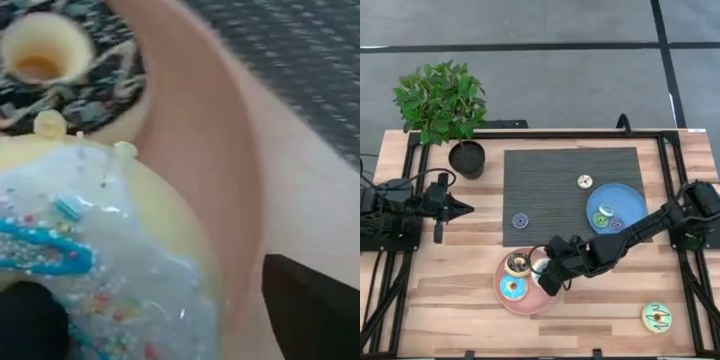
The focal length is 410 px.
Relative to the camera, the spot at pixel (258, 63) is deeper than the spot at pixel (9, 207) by 8.5 centimetres.
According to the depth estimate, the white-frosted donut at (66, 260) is 7.9 centimetres from the camera.
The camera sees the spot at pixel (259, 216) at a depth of 15.0 centimetres.
